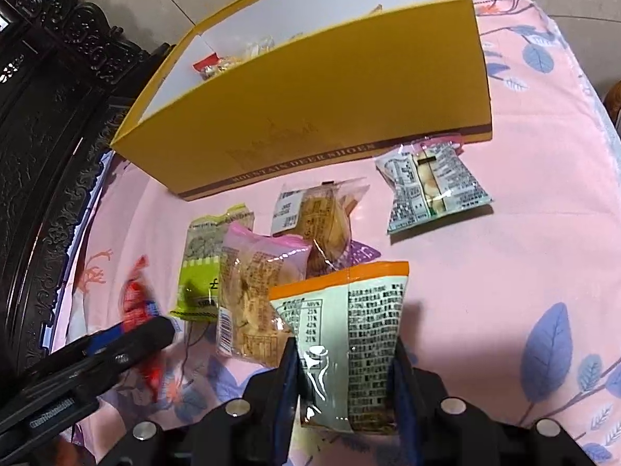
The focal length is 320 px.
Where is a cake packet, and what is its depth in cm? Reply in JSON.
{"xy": [342, 318], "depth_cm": 10.8}
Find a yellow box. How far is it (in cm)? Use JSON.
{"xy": [351, 80], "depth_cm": 17.5}
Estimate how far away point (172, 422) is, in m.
0.24
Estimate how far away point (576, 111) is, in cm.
18.7
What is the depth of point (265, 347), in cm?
19.7
